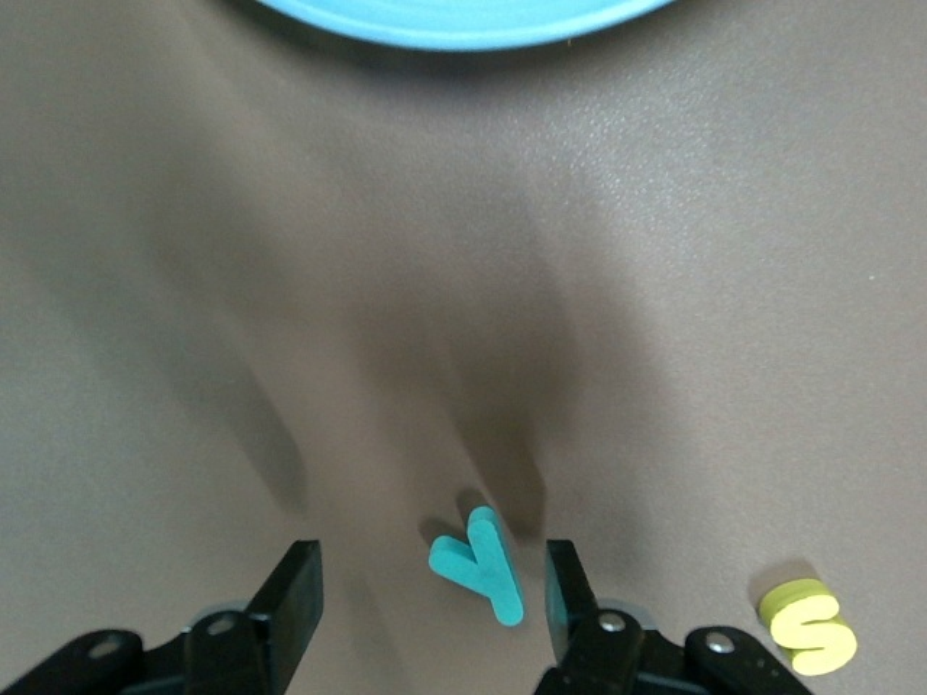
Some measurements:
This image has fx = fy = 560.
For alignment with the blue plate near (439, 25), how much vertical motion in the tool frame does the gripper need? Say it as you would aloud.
Up thirteen centimetres
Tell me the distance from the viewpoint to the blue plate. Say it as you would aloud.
Eleven centimetres
